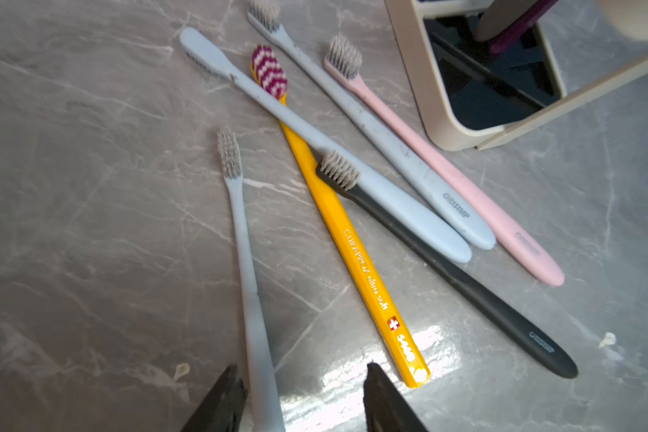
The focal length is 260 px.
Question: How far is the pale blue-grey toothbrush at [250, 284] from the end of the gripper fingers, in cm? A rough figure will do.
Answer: I'd put it at 5 centimeters.

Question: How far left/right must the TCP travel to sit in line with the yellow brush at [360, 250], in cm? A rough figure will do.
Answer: 3 centimeters to the right or so.

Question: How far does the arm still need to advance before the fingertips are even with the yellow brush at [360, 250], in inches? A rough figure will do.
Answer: Close to 2 inches.

